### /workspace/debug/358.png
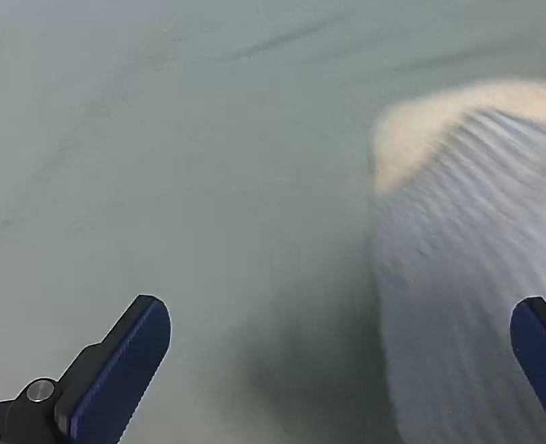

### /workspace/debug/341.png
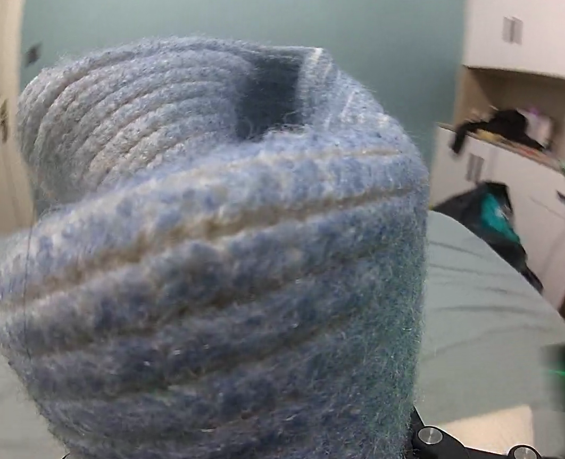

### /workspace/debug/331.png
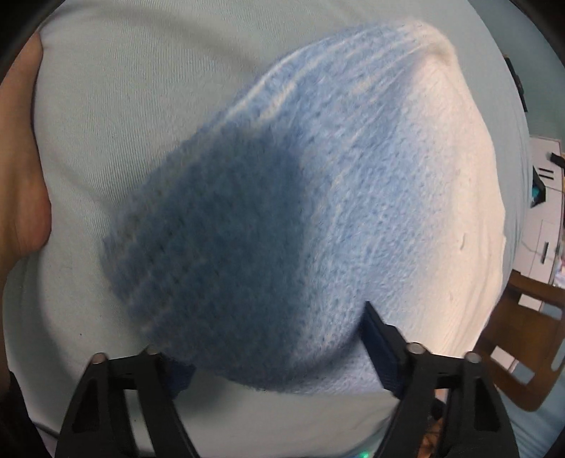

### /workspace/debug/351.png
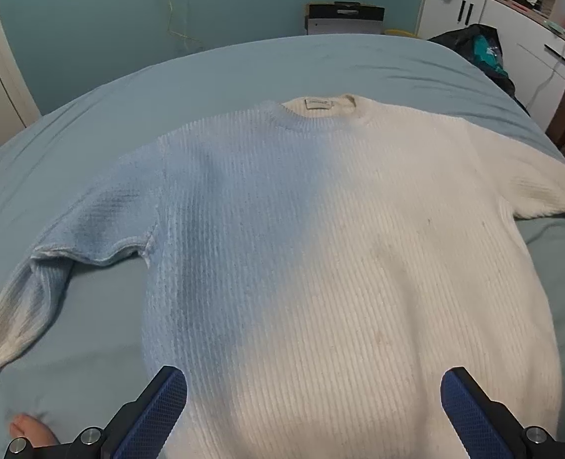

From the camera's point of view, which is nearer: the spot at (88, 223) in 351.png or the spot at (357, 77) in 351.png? the spot at (88, 223) in 351.png
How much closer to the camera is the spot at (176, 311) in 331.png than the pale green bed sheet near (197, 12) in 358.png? 31 centimeters
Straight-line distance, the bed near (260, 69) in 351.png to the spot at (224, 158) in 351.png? 34 centimeters
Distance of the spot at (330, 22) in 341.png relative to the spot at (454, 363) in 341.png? 163 centimeters
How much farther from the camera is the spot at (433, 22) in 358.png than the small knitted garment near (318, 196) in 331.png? 28 centimeters
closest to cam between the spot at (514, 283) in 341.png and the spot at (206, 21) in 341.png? the spot at (514, 283) in 341.png
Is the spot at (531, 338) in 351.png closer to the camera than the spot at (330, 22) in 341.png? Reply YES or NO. YES
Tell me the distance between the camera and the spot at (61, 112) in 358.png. 38 centimeters
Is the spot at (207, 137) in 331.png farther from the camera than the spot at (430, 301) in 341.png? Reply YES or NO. NO
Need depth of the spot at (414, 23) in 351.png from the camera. 146 centimeters
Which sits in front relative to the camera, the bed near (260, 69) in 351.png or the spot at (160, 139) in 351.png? the spot at (160, 139) in 351.png
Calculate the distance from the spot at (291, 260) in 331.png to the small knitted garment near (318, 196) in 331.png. 3 centimeters
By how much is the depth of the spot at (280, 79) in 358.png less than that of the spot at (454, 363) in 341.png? 10 centimeters
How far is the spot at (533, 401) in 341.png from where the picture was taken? 37 centimeters
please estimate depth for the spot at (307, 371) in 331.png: 9 centimeters
